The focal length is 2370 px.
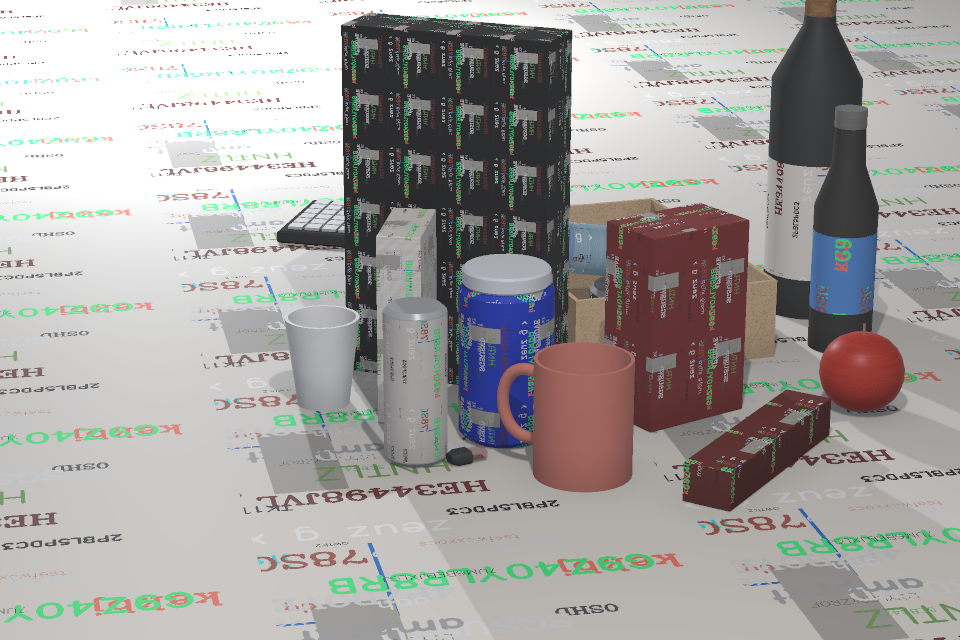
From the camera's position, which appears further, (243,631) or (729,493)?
(729,493)

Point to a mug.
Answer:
(577,415)

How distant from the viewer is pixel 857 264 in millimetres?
2202

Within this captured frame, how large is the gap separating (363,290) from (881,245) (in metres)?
0.68

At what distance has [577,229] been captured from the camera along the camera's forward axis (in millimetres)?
2276

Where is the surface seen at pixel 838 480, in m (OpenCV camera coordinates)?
(0.293, 0.131, 1.938)

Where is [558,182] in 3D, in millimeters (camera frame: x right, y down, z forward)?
(69, -121, 2083)

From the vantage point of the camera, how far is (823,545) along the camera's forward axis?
1.81 metres

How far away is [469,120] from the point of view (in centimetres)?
206.7

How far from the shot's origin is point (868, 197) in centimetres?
219.2

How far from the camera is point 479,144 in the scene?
207.0cm

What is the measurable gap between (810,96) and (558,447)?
0.54 meters

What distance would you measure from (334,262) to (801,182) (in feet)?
1.70

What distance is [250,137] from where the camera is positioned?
3016 mm

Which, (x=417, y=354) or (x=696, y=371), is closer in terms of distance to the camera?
(x=417, y=354)

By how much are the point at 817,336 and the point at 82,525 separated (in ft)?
2.47

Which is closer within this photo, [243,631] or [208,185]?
[243,631]

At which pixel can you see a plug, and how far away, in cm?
(466, 455), 196.3 cm

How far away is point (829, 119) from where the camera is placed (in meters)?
2.27
